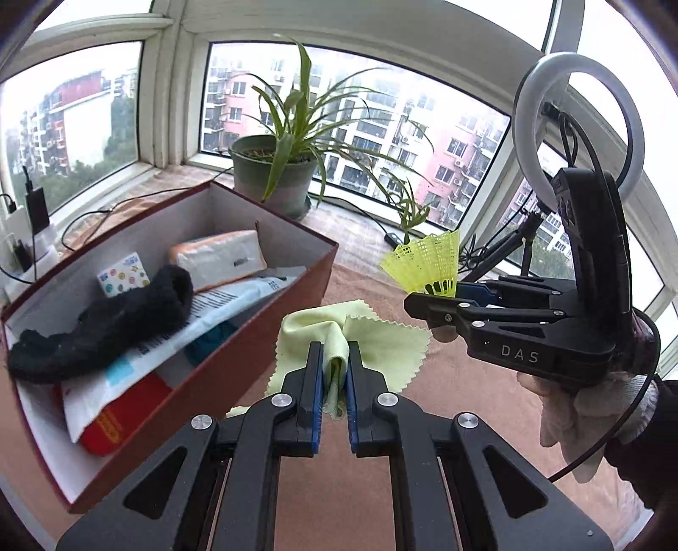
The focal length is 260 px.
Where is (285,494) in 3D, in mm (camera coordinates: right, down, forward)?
(-41, 178, 162)

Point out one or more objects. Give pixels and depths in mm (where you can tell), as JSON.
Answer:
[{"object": "ring light", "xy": [579, 127]}, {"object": "green cloth", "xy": [382, 339], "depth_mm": 124}, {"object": "open box", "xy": [326, 263], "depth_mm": 240}]

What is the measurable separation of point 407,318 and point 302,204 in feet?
0.83

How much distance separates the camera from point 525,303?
0.16 metres

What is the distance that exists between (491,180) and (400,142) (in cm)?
18.7

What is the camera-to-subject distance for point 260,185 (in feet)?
1.15

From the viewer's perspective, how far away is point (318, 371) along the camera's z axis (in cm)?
9.6

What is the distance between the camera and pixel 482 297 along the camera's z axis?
17.5 cm

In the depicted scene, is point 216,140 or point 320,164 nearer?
point 320,164

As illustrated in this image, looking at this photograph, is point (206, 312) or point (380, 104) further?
point (380, 104)

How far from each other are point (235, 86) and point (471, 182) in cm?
53.1

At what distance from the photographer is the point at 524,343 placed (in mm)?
97

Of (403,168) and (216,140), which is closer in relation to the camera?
(403,168)

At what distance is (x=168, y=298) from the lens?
139mm

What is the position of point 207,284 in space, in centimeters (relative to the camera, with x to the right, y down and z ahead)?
(-11.3, 0.2, 21.4)

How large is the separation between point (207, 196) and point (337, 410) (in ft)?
0.96

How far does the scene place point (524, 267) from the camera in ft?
1.16

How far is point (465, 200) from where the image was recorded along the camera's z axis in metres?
0.47
